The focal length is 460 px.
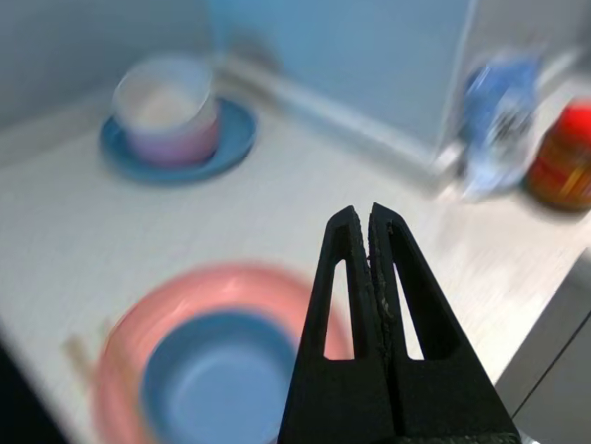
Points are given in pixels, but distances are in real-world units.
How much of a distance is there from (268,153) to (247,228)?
0.135m

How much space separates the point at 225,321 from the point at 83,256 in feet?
0.666

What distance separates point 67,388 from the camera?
377 mm

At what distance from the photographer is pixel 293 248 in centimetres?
48.3

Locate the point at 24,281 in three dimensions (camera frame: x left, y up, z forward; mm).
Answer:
(263, -59, 461)

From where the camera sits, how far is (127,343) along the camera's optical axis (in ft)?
1.255

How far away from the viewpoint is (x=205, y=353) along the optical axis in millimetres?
373

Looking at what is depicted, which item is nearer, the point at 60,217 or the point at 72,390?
the point at 72,390

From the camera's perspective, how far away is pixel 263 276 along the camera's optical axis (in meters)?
0.427

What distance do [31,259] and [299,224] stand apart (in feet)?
0.908

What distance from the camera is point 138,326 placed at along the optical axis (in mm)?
393

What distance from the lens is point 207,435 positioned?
33.3 cm

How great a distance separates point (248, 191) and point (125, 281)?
172 millimetres

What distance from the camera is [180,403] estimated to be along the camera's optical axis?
35.0 cm

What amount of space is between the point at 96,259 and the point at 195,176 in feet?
0.490

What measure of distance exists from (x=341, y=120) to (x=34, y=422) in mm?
464

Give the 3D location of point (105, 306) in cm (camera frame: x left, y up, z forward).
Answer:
(17.7, -7.9, 43.6)

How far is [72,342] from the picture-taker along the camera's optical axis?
1.339ft

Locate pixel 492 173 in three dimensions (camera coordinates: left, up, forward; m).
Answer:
(-0.235, 0.058, 0.529)
